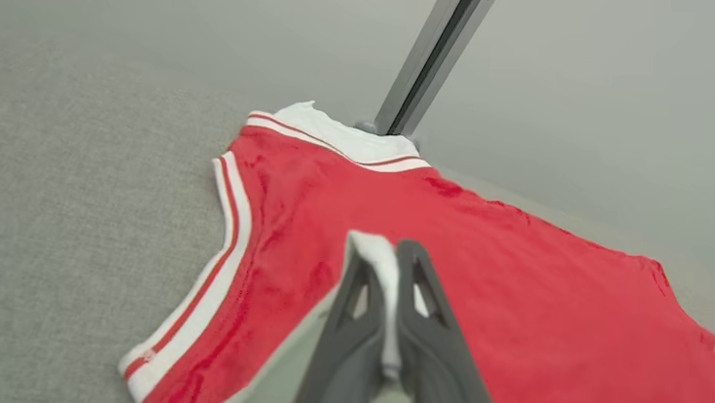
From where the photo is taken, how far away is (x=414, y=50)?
682 millimetres

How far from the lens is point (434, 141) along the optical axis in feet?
2.588

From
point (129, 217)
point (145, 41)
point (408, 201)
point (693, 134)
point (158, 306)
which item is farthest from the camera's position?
point (693, 134)

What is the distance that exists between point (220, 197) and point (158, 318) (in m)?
0.090

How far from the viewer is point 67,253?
0.741ft

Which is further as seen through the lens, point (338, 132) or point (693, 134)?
point (693, 134)

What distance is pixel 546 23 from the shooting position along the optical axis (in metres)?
0.669

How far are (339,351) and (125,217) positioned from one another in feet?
0.699

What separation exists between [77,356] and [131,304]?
0.032 metres

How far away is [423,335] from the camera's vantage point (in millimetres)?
76

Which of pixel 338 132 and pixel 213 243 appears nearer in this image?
pixel 213 243

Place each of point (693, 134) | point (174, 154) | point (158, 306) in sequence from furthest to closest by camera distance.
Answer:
1. point (693, 134)
2. point (174, 154)
3. point (158, 306)

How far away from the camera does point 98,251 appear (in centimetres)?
23.3

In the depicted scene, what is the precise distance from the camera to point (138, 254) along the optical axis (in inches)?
9.42

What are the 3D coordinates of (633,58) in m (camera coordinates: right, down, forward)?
(0.423, -0.220, 0.701)

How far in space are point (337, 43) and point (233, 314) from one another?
517mm

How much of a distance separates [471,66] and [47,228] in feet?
2.001

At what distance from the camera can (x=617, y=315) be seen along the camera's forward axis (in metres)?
0.368

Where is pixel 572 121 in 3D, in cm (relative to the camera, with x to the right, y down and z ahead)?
(35.6, -13.3, 76.7)

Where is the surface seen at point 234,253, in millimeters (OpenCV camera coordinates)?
(-64, 28, 257)

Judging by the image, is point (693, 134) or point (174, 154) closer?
point (174, 154)

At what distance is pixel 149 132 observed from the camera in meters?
0.317

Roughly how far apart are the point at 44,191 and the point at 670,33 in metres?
0.796
